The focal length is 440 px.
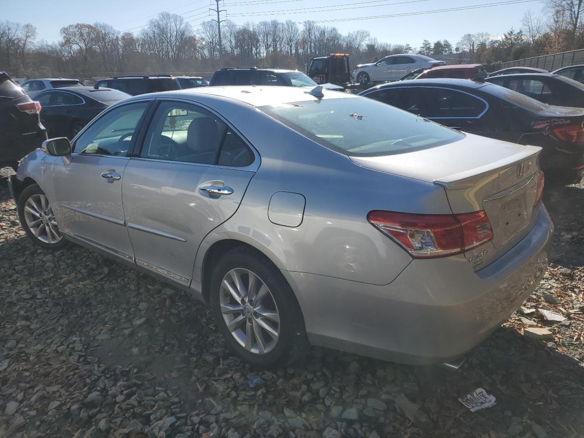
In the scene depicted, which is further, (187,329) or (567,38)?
(567,38)

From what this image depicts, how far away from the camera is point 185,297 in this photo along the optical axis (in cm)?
363

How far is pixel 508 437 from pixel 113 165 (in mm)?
3112

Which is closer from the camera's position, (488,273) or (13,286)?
(488,273)

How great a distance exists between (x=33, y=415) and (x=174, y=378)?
0.75m

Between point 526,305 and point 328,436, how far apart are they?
203 cm

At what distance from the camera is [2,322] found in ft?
10.8

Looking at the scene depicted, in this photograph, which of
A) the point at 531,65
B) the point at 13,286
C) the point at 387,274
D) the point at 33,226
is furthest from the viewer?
the point at 531,65

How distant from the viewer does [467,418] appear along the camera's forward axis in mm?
2260

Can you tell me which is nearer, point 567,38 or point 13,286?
point 13,286

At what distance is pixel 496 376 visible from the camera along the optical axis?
8.41ft

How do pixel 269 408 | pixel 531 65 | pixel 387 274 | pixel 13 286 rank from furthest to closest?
1. pixel 531 65
2. pixel 13 286
3. pixel 269 408
4. pixel 387 274

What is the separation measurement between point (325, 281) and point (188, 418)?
1055 millimetres

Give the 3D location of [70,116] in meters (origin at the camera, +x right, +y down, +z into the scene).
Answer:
(-5.77, -2.68, 11.42)

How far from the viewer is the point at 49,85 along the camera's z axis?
46.0 feet

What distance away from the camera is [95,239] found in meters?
3.76

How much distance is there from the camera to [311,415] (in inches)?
92.0

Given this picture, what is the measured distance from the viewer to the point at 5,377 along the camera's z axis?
2.68 metres

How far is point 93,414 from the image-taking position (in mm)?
2371

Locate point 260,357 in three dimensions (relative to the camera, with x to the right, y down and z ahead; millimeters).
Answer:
(-188, 821, 2604)

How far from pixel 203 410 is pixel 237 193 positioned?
121cm

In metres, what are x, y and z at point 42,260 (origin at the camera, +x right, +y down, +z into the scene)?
(-2.50, 0.41, 4.41)

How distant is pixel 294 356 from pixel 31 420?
4.75 ft
